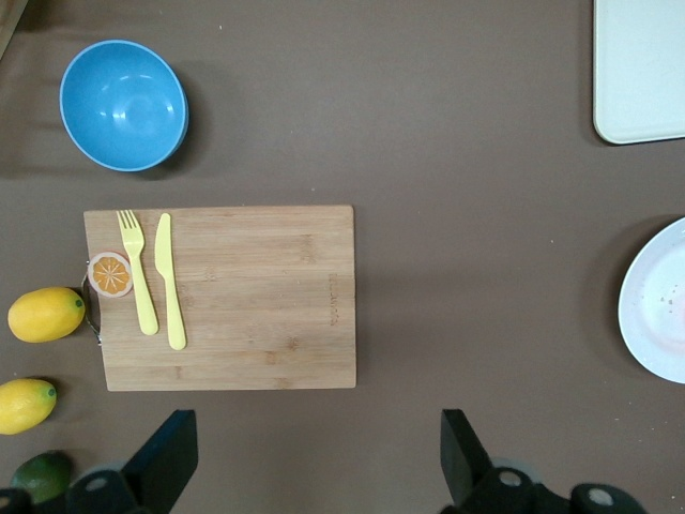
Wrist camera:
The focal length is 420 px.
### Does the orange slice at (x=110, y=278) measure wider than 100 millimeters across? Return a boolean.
false

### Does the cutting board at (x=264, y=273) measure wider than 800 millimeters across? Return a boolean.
false

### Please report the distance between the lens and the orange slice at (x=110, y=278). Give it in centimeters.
51.7

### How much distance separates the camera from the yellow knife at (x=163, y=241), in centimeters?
51.0

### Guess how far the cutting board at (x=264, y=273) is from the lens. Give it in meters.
0.520

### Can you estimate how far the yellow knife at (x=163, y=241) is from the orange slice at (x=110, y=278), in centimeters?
8.4

